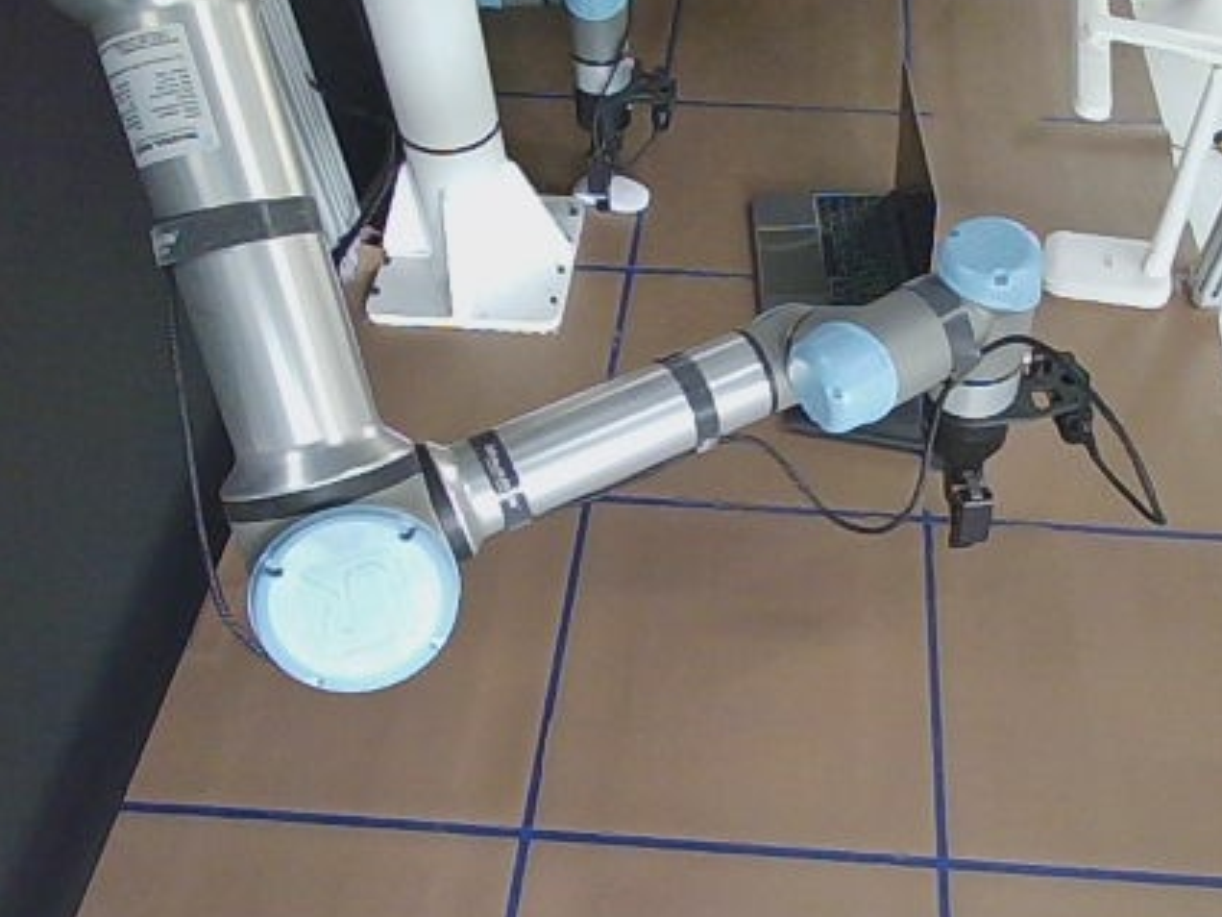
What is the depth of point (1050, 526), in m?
1.24
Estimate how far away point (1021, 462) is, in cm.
128.7
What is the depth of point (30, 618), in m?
1.02
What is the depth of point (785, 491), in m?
1.26
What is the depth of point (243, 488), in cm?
61.1
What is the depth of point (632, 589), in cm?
118.5
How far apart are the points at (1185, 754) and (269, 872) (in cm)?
90.1
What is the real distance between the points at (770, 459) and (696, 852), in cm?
48.7
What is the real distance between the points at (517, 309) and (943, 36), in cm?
96.2
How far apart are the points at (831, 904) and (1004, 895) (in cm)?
16.1
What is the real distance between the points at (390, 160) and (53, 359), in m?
0.52
